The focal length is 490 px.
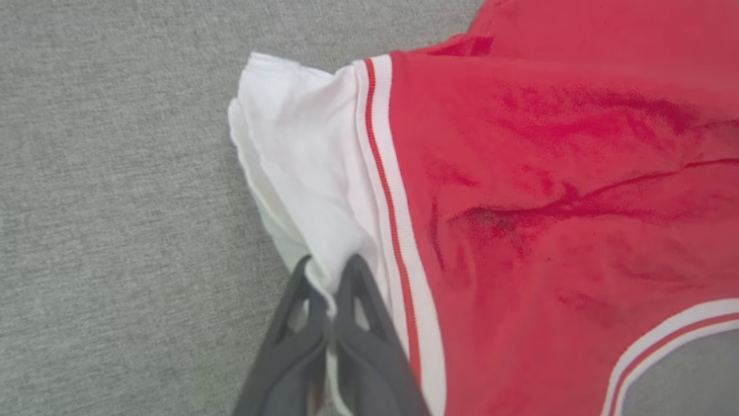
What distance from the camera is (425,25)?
0.797ft

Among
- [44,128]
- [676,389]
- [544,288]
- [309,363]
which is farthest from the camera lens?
[676,389]

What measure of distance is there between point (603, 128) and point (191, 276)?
195 millimetres

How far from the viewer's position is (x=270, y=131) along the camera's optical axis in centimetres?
16.0

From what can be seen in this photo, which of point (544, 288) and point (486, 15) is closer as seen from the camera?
point (544, 288)

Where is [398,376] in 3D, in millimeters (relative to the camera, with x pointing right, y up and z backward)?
(4, -25, -71)

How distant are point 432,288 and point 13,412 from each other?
0.14 m

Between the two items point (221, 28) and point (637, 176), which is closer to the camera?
point (221, 28)

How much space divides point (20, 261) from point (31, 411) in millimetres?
46

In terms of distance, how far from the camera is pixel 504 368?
18.1 cm

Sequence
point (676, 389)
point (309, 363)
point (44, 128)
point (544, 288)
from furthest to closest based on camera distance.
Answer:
point (676, 389) → point (544, 288) → point (44, 128) → point (309, 363)

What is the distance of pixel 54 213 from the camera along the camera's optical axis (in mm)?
155

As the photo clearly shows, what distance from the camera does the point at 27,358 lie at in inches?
5.47

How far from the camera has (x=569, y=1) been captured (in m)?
0.28

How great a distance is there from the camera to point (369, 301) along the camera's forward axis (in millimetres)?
91

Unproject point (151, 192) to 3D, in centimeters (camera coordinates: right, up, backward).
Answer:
(-7.7, 0.6, -16.8)

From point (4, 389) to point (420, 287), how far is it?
0.447 feet

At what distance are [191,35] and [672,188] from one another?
9.33 inches

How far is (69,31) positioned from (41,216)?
7.6 cm

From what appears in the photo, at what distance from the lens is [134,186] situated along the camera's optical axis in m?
0.17

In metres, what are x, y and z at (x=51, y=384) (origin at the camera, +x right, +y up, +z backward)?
(-0.096, -0.054, -0.139)

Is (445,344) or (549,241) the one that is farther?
(549,241)

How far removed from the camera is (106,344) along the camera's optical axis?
0.486ft
